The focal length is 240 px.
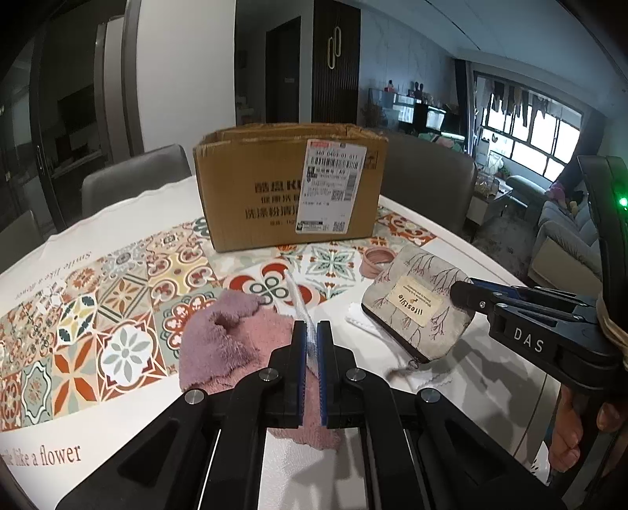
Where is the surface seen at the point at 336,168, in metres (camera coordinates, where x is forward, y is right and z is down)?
(0.274, 0.030, -0.119)

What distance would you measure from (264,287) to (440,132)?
3918 millimetres

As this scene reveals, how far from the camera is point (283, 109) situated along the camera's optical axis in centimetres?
271.3

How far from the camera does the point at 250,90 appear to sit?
3.020m

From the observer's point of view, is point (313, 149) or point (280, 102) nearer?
point (313, 149)

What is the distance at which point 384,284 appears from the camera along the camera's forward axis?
0.216 m

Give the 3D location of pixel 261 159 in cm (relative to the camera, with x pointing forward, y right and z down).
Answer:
(24.9, -5.5, -12.1)

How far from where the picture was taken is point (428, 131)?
3044mm

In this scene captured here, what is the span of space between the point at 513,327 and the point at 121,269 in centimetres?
44.5

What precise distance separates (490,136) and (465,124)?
965mm

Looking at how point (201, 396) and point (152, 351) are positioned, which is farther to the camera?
point (152, 351)

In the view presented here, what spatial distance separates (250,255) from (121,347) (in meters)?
0.207

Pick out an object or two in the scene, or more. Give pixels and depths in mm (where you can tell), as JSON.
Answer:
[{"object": "table", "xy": [451, 392], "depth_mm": 171}, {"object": "pink ring", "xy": [377, 261]}, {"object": "white cloth", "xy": [300, 310], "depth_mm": 237}, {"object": "grey fabric pouch", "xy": [416, 310], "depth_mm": 189}, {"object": "pink fluffy towel", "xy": [224, 341], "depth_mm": 157}, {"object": "cardboard box", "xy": [283, 196], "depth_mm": 286}]

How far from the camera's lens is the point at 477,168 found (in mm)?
386

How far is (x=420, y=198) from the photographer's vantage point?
0.484m

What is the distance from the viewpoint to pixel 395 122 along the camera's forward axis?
2817mm

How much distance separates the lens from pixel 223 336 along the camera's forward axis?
6.12 inches

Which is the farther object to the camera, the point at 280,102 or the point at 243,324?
the point at 280,102
